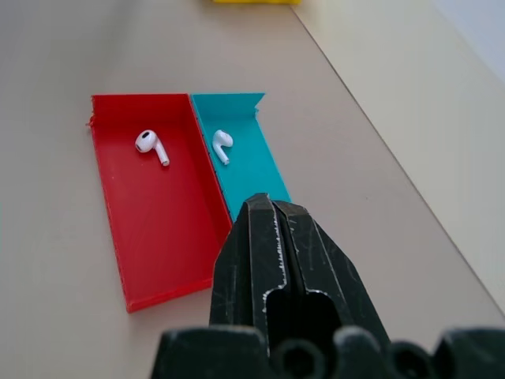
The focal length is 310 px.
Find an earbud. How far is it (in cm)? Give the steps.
Position in the image: (222, 138)
Edges: (219, 158), (224, 132)
Apparent span = sqrt((224 - 219)^2 + (158 - 132)^2) = 26 px
Real span ≈ 2.4 cm
Distance = focal length * real span / apparent span = 310 * 2.4 / 26 = 28.6 cm
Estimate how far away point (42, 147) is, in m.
0.223
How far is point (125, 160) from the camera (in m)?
0.238
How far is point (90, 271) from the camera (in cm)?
19.7
